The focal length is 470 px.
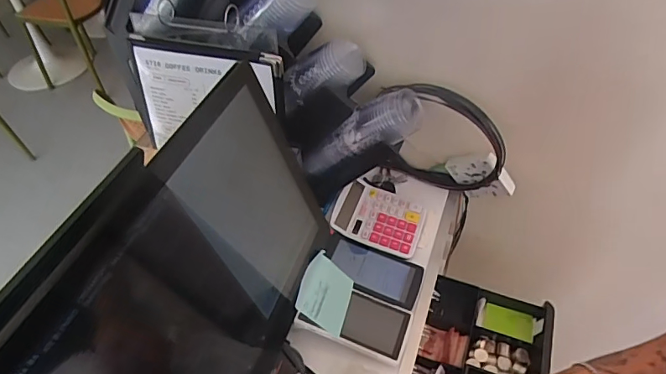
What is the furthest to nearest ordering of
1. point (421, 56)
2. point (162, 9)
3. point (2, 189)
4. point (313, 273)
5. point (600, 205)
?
point (2, 189), point (600, 205), point (421, 56), point (162, 9), point (313, 273)

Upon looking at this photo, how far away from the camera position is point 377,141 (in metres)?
0.698

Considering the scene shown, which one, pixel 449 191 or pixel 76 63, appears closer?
pixel 449 191

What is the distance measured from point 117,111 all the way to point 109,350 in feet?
2.652

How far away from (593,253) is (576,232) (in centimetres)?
5.6

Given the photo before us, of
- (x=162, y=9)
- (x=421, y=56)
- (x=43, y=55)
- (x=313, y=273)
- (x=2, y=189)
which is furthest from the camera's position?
(x=43, y=55)

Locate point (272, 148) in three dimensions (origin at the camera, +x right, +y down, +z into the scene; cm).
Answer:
(-6.0, -3.8, 46.4)

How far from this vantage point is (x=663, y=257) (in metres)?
0.817

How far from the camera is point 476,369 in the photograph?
73.3 centimetres

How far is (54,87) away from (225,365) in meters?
2.319

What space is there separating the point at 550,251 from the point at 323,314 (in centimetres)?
58.5

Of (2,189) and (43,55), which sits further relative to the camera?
(43,55)

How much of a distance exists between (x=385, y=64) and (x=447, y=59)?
10.6cm

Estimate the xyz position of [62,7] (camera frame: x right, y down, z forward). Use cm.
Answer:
(-118.9, -78.7, 206.5)

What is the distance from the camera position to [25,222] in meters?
2.044

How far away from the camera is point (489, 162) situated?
0.750 meters

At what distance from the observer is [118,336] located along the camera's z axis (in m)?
0.530

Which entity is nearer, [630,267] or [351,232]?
[351,232]

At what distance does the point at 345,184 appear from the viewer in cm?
76.6

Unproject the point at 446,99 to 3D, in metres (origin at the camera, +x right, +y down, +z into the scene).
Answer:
(0.166, -0.128, 0.686)

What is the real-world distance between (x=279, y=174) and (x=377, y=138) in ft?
0.839

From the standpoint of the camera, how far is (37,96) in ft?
7.577

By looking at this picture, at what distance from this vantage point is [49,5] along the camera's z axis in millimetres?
2051
